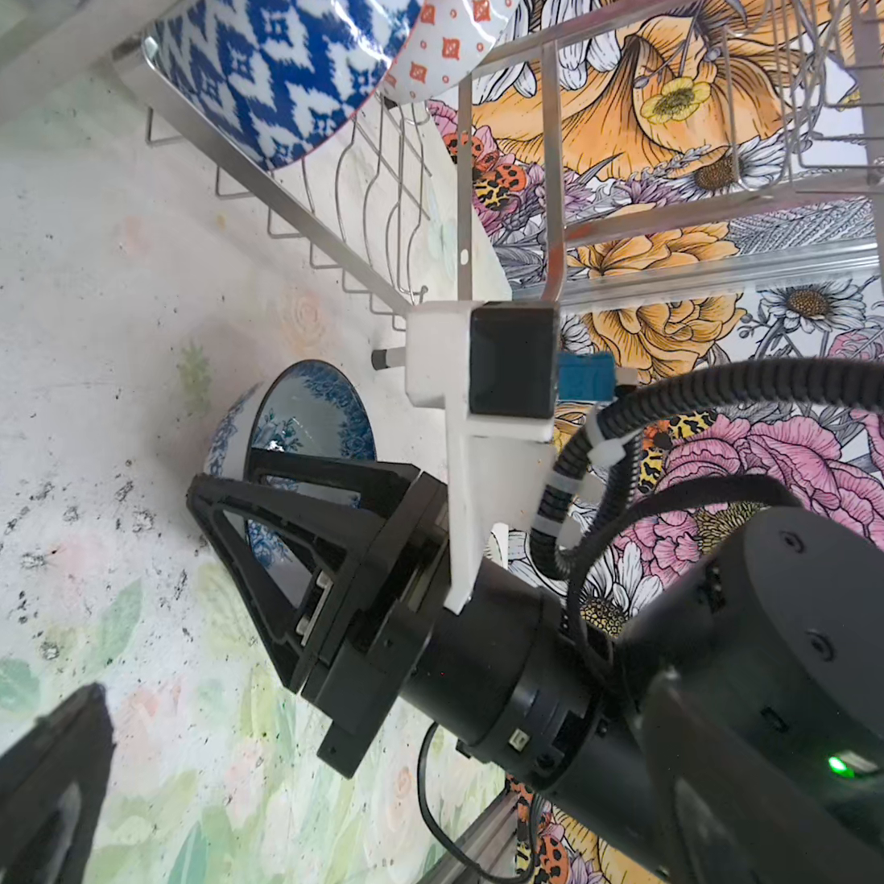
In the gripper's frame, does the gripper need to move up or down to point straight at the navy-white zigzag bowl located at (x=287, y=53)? up
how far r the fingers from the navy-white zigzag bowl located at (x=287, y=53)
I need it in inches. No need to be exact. 6 inches
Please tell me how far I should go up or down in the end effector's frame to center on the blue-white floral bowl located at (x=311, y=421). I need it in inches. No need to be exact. down: 2 inches
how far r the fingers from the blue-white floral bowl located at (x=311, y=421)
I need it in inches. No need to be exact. 8 inches
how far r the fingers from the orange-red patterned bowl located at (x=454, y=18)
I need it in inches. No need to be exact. 13 inches
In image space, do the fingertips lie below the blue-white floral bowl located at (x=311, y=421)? yes
